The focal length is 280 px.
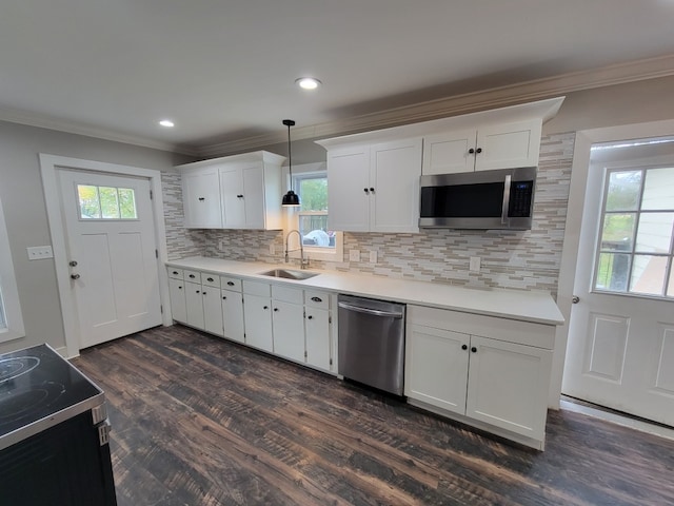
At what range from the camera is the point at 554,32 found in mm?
1474

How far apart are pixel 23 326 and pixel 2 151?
1636 mm

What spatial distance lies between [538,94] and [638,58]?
0.50m

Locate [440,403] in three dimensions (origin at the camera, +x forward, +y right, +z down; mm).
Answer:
(2055, 767, 1110)

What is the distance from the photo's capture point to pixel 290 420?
2.09 metres

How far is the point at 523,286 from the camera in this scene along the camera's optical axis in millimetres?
2207

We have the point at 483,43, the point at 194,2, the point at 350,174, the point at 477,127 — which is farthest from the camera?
the point at 350,174

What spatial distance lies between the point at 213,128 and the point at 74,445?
296cm

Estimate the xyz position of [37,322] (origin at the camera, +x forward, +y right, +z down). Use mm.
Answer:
(2779, -2997, 690)

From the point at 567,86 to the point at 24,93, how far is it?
4.02 m

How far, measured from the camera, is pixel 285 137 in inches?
129

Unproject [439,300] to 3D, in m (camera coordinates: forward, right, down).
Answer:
(2.02, 0.74, 0.35)

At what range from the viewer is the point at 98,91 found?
2129mm

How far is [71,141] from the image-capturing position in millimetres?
2908

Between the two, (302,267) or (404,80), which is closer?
(404,80)

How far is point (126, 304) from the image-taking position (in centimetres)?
350

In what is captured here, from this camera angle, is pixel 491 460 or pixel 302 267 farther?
pixel 302 267

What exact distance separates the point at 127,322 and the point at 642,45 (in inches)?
206

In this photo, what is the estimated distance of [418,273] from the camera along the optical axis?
2.61 meters

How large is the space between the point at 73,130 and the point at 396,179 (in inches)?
132

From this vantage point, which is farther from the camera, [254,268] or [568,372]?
[254,268]

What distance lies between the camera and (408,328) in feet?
6.97

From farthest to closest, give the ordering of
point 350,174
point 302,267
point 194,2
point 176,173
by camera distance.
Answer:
point 176,173
point 302,267
point 350,174
point 194,2
